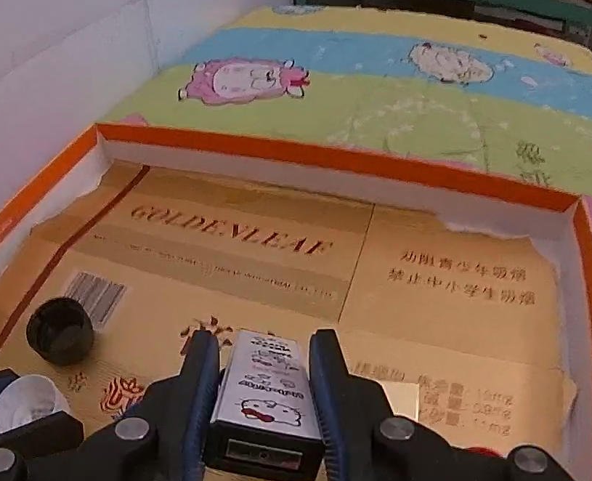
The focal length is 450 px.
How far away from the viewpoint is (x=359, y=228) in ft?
0.76

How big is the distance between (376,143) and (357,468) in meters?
0.25

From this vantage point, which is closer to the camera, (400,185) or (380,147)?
(400,185)

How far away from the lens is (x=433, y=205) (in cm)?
23.3

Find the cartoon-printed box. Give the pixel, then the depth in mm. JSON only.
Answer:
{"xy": [264, 407], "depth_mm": 99}

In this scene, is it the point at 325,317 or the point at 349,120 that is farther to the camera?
the point at 349,120

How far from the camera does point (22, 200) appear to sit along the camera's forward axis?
0.22 meters

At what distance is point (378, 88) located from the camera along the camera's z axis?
361 millimetres

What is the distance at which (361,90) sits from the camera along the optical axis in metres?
0.36

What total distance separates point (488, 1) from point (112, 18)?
0.69m

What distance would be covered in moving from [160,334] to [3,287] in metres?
0.10

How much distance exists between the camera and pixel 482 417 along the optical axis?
0.504ft

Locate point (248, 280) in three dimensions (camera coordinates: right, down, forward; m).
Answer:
(-0.022, 0.019, 0.208)

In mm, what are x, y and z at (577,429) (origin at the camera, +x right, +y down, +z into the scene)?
(113, 75, 140)

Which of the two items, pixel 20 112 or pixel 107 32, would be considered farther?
pixel 107 32

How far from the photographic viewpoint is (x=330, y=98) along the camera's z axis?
35.0 cm

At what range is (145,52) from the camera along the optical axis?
415mm

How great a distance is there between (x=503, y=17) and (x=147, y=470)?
1.54m
